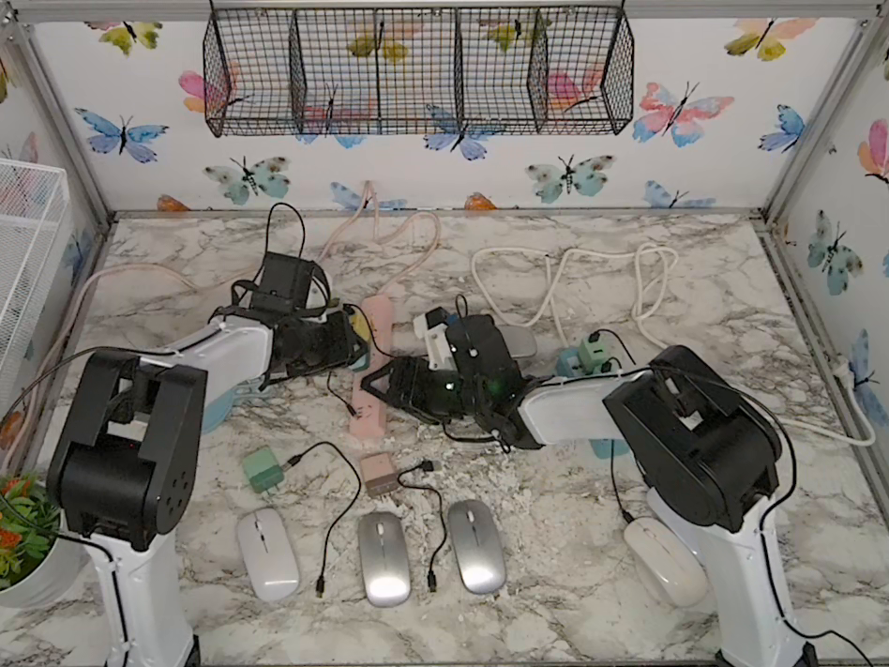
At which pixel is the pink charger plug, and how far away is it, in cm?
(380, 472), 91.2 cm
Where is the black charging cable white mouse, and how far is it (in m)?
(321, 583), 0.845 m
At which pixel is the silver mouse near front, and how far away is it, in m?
(384, 548), 0.849 m
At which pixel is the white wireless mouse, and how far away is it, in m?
(268, 553), 0.846 m
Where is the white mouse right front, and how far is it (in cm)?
(665, 561), 84.4 cm
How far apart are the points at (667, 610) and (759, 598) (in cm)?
25.3
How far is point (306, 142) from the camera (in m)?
1.169
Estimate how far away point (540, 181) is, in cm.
123.6
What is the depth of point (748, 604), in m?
0.611
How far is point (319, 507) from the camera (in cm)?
90.7
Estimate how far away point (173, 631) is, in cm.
64.1
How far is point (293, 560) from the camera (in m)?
0.846
